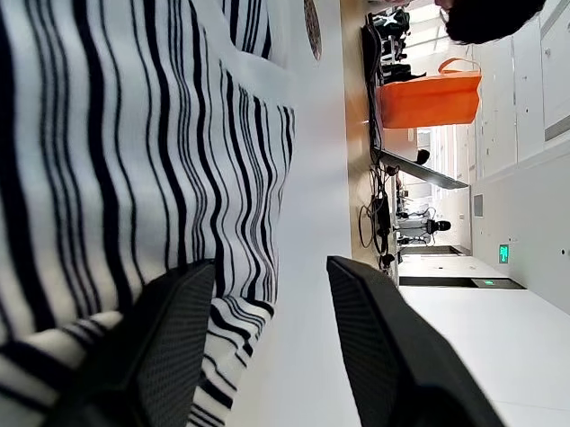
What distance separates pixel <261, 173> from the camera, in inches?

about 5.6in

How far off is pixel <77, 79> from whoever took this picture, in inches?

about 2.5in

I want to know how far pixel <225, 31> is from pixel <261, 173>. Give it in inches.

about 2.4in

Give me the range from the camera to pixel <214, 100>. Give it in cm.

about 11.1cm

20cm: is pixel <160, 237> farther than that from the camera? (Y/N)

N

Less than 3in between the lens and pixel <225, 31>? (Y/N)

N

